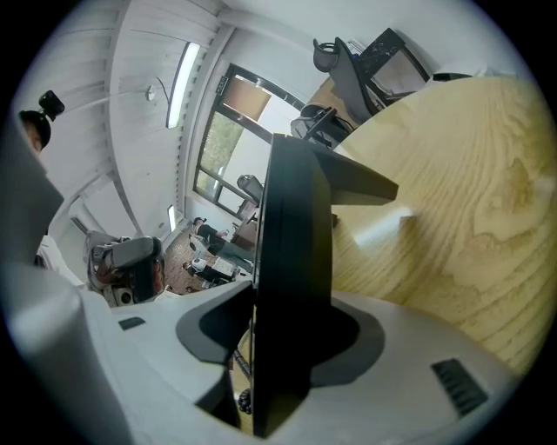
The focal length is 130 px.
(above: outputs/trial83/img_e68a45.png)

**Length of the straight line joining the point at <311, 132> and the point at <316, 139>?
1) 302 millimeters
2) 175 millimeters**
2

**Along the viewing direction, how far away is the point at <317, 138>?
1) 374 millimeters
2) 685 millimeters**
2

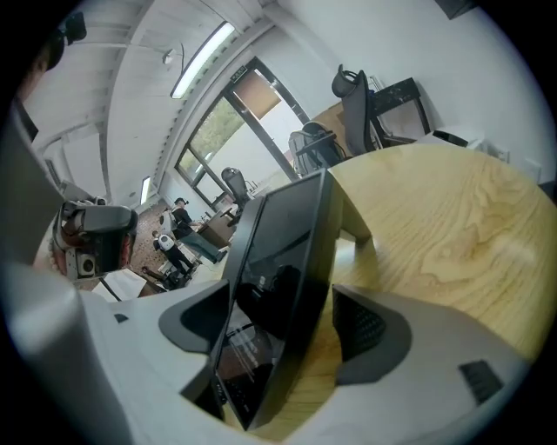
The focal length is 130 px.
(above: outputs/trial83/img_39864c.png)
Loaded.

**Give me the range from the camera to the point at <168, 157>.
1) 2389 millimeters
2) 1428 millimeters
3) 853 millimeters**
1

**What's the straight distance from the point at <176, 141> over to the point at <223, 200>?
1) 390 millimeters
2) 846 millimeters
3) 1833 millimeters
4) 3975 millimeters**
3

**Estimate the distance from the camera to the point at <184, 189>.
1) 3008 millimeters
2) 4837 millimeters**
1

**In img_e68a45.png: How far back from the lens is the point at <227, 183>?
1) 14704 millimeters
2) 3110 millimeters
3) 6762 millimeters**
2

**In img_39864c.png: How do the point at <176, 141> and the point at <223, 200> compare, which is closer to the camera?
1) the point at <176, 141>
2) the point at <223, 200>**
1

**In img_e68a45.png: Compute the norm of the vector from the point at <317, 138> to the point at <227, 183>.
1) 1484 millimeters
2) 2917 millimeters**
2

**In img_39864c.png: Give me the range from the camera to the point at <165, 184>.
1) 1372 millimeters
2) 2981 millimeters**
2

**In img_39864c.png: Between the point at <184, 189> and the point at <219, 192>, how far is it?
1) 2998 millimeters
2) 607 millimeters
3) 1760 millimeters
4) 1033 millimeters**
4

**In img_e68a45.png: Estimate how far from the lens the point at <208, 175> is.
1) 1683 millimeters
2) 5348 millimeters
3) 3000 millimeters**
3

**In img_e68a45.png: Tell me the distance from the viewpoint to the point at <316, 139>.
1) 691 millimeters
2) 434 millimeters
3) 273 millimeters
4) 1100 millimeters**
1

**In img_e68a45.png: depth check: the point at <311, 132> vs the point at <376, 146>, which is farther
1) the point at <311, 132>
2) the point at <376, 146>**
1

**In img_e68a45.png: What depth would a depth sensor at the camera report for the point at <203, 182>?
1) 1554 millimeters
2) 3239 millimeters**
2

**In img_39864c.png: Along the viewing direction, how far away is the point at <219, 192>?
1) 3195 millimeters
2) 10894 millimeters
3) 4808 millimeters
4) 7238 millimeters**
1

